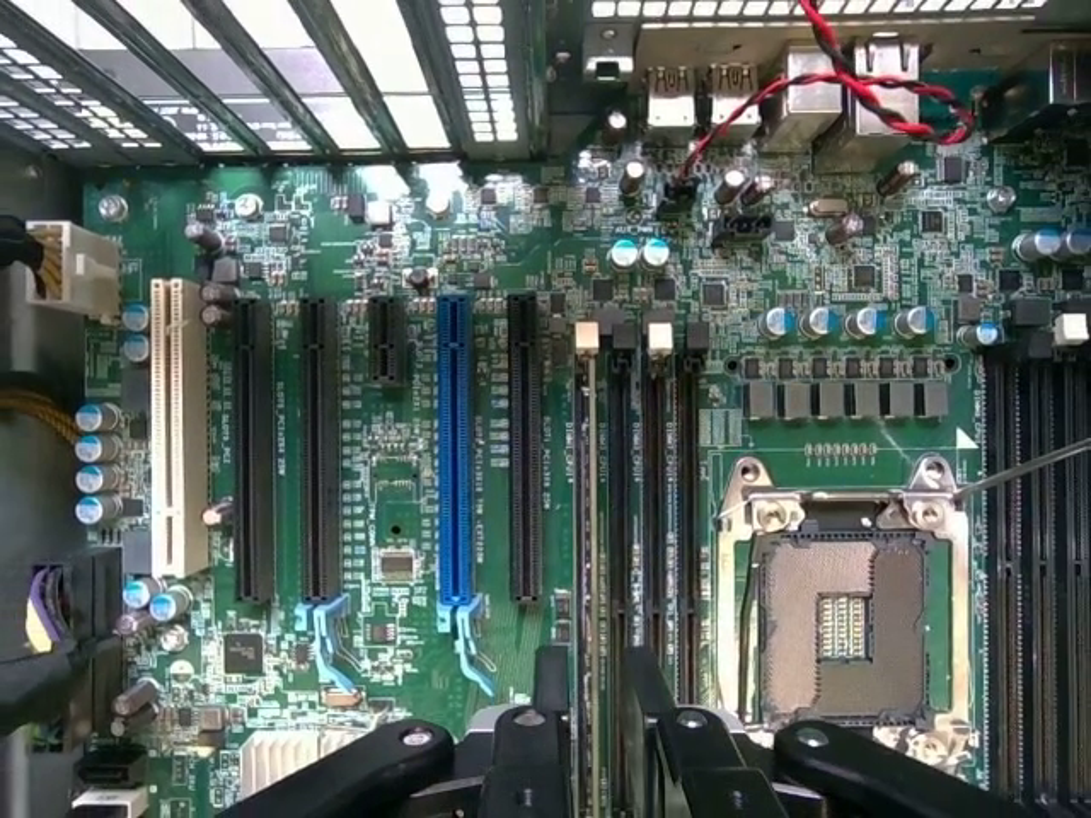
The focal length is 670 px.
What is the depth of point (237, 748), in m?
0.205
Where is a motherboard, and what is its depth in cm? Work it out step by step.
Location: (452, 418)
Opposite edges: (94, 486), (983, 472)
Size in the image = sqrt((983 - 94)**2 + (486 - 472)**2) = 889 px
Physical size ~ 26.7 cm
Depth = focal length * physical size / size in the image = 670 * 26.7 / 889 = 20.1 cm
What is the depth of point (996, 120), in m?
0.198
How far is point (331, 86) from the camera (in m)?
0.162
